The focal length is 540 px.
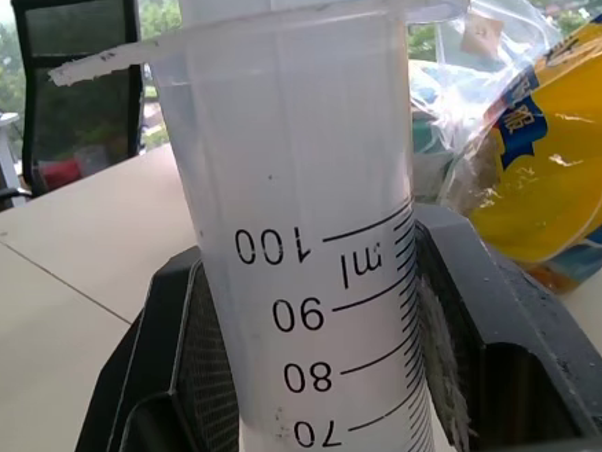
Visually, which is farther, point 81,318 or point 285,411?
point 81,318

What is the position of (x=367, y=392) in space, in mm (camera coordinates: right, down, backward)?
(9, 24, -79)

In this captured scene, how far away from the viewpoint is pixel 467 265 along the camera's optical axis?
0.073m

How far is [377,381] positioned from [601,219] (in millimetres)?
261

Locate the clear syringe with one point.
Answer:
(314, 164)

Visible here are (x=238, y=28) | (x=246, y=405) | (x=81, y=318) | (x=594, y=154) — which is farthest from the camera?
(x=81, y=318)

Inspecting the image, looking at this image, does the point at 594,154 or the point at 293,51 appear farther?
the point at 594,154

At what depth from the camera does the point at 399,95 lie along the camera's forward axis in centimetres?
7.2

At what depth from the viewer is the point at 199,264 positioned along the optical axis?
8.6 centimetres

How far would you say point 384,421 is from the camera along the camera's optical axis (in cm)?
8.2

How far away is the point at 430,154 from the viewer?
0.430 meters

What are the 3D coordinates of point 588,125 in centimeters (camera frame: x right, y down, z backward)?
(14.6, -5.1, -28.3)

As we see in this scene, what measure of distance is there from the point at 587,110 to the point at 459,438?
0.858 feet

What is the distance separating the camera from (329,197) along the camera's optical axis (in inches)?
2.68

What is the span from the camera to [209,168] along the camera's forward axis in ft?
0.227

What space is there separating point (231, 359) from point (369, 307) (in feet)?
0.075

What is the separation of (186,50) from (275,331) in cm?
3.9

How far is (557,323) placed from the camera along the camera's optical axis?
0.065 metres
